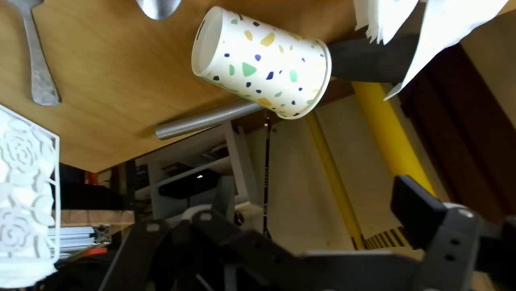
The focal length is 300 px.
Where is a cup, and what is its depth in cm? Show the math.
Location: (291, 65)
Edges: (194, 43), (326, 87)
Apparent size = √((326 - 194)² + (87 - 43)²) = 139 px
Actual size ≈ 12.3 cm
Depth = focal length × actual size / apparent size = 300 × 12.3 / 139 = 26.5 cm
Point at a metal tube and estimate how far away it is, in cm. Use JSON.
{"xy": [174, 128], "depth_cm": 39.7}
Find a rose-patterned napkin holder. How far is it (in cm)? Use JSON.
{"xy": [29, 144], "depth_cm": 32.3}
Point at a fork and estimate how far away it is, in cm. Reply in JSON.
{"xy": [45, 97], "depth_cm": 30.0}
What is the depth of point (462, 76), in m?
1.044
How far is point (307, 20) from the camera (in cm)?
30.9
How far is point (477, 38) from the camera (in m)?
0.869
